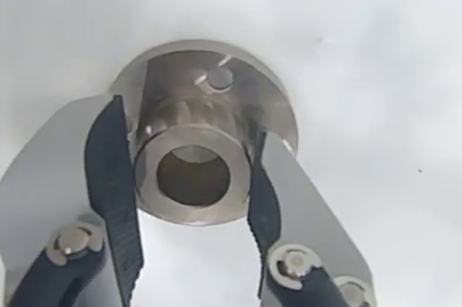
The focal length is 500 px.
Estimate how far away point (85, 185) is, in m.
0.11
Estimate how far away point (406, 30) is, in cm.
12.9
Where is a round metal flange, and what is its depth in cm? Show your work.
Pixel: (198, 106)
Endpoints: (187, 42), (231, 220)
Size in pixels = √((231 − 187)² + (220 − 42)²) = 183 px
True size ≈ 5.1 cm
Depth = focal length × true size / size in pixels = 500 × 5.1 / 183 = 13.9 cm
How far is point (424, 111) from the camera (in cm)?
14.0
